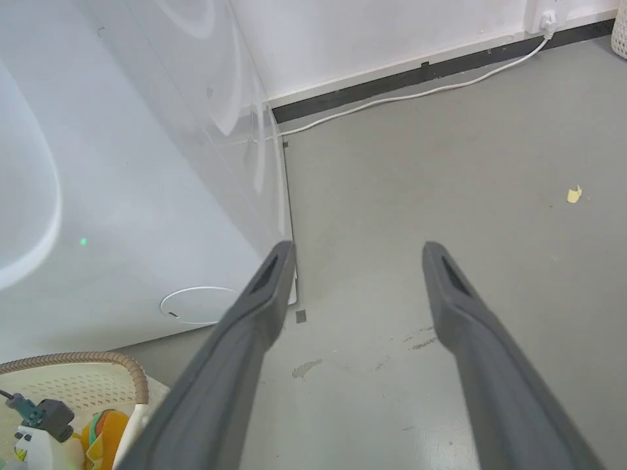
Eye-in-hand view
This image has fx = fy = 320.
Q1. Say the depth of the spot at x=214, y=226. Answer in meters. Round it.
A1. Estimated at 0.33 m.

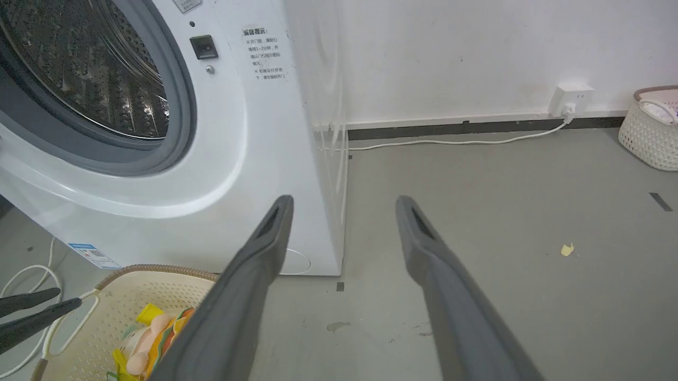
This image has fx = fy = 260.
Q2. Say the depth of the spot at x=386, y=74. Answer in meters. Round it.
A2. Estimated at 0.77 m.

